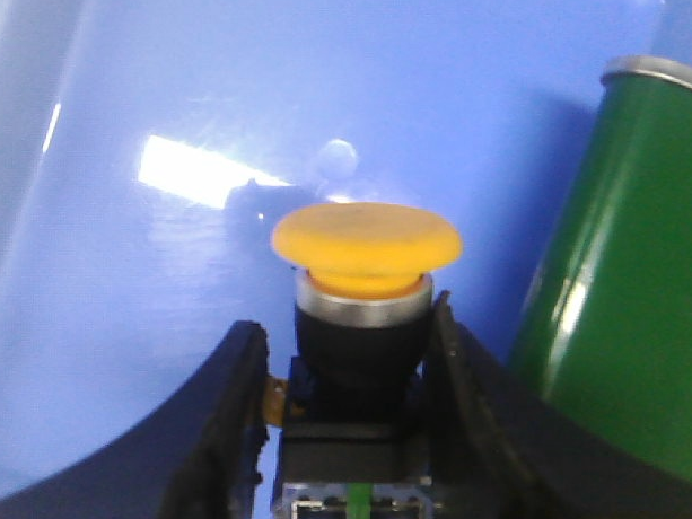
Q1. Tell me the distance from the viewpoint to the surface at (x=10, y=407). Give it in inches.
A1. 8.4in

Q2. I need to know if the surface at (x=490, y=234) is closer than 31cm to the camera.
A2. yes

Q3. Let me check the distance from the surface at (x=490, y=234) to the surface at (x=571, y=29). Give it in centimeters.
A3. 8.4cm

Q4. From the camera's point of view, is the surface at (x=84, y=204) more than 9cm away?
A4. yes

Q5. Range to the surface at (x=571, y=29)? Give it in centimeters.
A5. 21.3cm

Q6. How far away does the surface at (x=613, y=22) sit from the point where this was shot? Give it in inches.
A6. 8.4in

